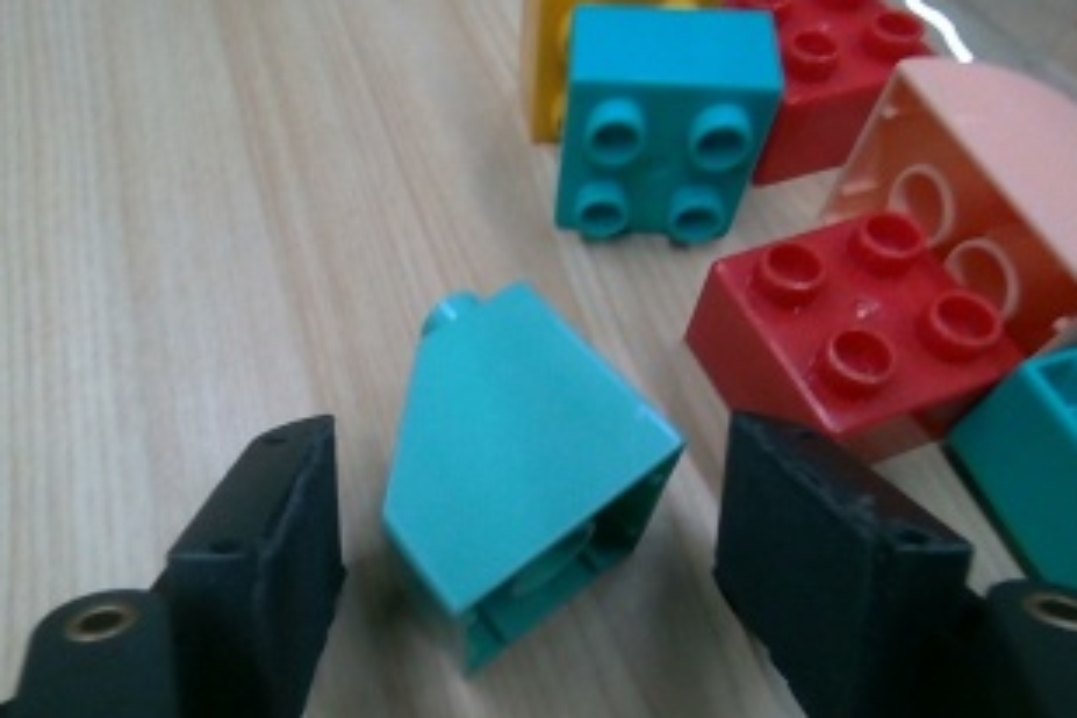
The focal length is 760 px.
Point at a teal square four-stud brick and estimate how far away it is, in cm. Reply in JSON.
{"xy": [663, 116], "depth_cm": 11.5}
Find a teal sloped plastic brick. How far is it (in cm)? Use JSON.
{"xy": [524, 461], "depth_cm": 8.1}
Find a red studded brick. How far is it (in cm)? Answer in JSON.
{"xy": [852, 357], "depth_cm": 10.2}
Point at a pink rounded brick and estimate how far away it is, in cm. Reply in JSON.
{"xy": [1040, 193], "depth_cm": 9.8}
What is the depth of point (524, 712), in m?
0.098
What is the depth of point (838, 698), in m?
0.069
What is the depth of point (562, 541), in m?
0.078
